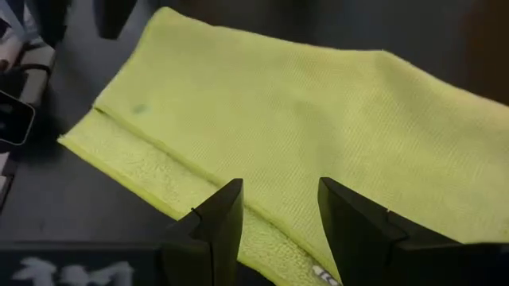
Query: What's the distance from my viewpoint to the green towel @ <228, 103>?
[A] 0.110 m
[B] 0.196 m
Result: B
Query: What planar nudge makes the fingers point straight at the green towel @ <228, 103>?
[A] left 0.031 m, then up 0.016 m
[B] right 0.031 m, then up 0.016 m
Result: A
